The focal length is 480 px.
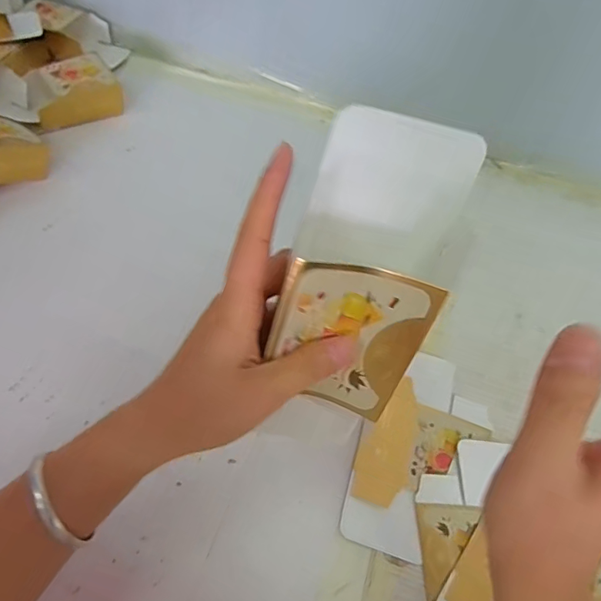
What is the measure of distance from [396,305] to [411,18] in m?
0.598

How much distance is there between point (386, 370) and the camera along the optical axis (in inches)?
9.42

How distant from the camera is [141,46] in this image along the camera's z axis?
0.692m

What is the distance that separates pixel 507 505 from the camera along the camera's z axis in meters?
0.185

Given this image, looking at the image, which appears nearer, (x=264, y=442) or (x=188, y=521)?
(x=188, y=521)

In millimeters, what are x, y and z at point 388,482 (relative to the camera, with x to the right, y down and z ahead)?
(70, 149, 382)

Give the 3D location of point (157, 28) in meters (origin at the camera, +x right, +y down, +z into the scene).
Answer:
(-0.200, -0.366, 0.689)

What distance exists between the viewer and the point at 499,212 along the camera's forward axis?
0.566 m

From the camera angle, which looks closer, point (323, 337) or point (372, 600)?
point (323, 337)

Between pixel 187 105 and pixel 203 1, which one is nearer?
pixel 187 105

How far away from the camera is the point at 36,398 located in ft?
1.221

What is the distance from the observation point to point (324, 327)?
0.228m

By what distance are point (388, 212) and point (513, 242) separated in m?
0.362

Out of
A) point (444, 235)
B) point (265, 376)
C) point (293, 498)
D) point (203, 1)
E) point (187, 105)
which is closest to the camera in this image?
point (265, 376)

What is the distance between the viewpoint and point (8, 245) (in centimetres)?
45.8

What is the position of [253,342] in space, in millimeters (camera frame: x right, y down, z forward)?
(-22, 20, 220)

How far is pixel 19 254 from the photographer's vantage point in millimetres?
459

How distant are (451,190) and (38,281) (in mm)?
401

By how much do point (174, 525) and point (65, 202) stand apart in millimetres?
369

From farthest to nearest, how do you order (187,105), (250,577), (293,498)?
(187,105) > (293,498) > (250,577)

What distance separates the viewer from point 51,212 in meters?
0.500

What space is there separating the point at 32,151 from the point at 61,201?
0.054m

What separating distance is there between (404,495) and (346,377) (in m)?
0.184
